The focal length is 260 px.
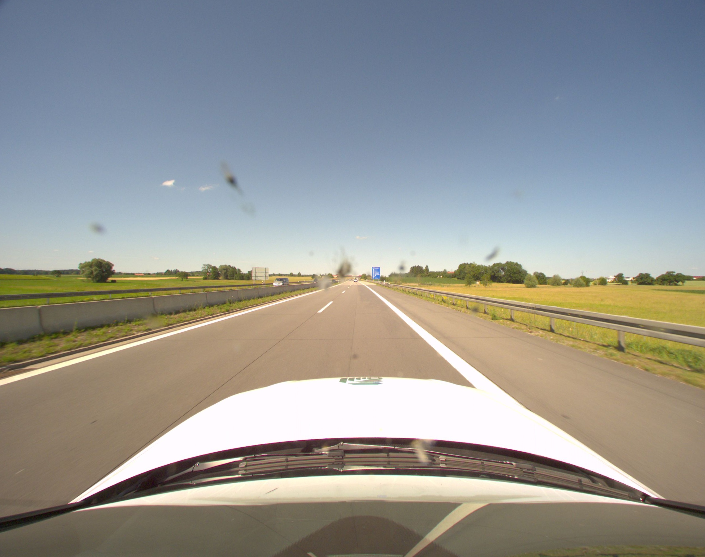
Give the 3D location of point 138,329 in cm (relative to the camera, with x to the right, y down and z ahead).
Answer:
(-667, 158, 803)

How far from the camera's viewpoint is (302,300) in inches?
764

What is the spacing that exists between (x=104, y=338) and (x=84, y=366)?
2669mm

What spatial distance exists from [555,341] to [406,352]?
3.71m

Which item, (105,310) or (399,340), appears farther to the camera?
(105,310)

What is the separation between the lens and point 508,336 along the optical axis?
6730 millimetres

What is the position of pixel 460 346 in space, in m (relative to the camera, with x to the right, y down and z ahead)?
(2.29, 1.53, 5.88)

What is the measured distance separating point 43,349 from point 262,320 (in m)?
5.44

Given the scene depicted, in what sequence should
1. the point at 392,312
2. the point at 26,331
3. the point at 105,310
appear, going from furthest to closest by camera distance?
the point at 392,312 > the point at 105,310 > the point at 26,331

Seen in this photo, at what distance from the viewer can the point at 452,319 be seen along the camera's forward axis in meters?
9.67

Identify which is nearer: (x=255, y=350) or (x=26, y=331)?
(x=255, y=350)

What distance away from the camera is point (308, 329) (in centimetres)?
809

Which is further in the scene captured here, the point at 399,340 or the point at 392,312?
the point at 392,312

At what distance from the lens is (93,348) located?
638 centimetres

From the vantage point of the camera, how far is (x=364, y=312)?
11891mm

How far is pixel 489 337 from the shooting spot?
6.71 m

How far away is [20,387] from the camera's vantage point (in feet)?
12.9

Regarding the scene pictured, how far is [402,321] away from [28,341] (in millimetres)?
9766

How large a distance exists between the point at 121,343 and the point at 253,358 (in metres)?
4.23

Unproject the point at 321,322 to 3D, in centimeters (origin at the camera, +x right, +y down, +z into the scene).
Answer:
(-132, 162, 959)

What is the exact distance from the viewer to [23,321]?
6.23m

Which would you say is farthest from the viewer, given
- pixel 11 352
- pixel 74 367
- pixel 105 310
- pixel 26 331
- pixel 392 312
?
pixel 392 312

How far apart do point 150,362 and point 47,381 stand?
1.27 m
